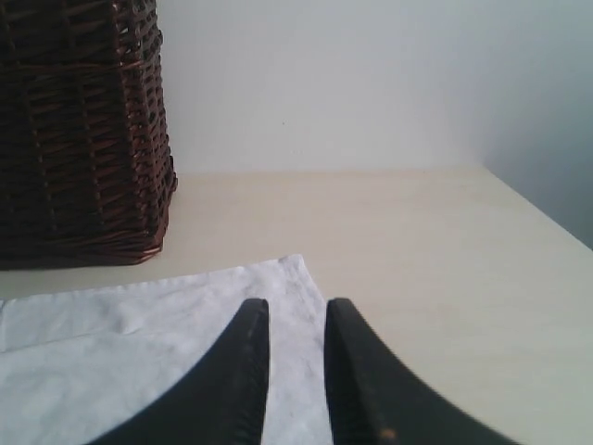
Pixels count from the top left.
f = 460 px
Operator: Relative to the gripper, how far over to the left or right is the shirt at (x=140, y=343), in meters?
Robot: 0.124 to the left
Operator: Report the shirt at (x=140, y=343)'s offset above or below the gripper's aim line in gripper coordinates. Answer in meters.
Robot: 0.167 down
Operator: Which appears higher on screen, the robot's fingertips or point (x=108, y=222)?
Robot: point (x=108, y=222)
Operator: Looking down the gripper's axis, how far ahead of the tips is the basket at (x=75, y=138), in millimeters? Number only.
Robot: 307
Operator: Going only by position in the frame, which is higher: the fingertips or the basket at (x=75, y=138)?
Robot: the basket at (x=75, y=138)
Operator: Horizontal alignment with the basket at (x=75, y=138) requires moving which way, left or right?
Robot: left
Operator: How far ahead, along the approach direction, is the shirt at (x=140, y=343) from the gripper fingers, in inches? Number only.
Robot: 8.4
